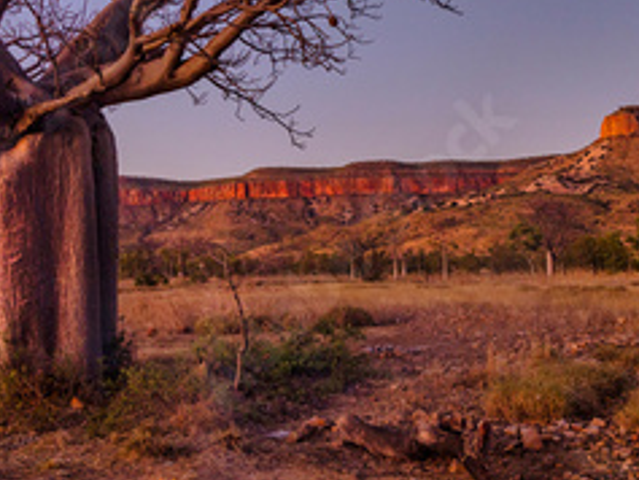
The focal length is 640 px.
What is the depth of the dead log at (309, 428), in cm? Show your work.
Edge pixels: (286, 441), (329, 419)
True size ≈ 40.8 cm
Size in pixels = sqrt((329 - 286)^2 + (441 - 419)^2) = 48 px
Depth = focal length * true size / size in pixels = 640 * 40.8 / 48 = 544.0 cm
